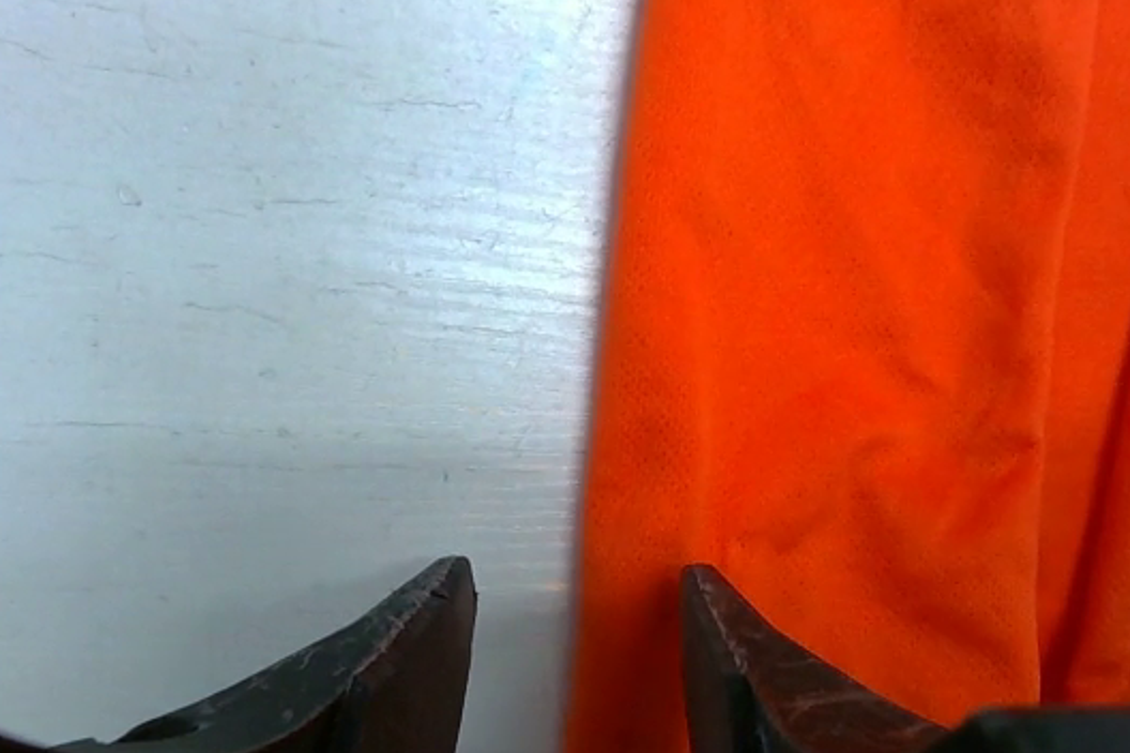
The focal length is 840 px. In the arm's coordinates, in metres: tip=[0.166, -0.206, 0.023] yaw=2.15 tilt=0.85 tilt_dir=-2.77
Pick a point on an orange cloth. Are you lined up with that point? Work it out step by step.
Orange cloth: pixel (953, 339)
Where the gripper would land if it went straight down: (560, 571)
Offset right in the image: about 0.079 m
Offset up in the image: about 0.045 m
Image right, in the arm's axes = (cos(yaw), sin(yaw)) = (cos(2.15), sin(2.15)) = (-0.547, 0.837)
Image up, in the arm's axes = (-sin(yaw), cos(yaw)) = (-0.837, -0.547)
Move = offset right * image right + offset up * image up = 0.079 * (-0.547, 0.837) + 0.045 * (-0.837, -0.547) = (-0.081, 0.042) m
Target = tip + move = (0.166, -0.206) + (-0.081, 0.042) = (0.085, -0.164) m
Length of the move = sqrt((-0.081)^2 + 0.042^2) = 0.091 m
Lined up (within 0.02 m)? 0.091 >= 0.02, so no
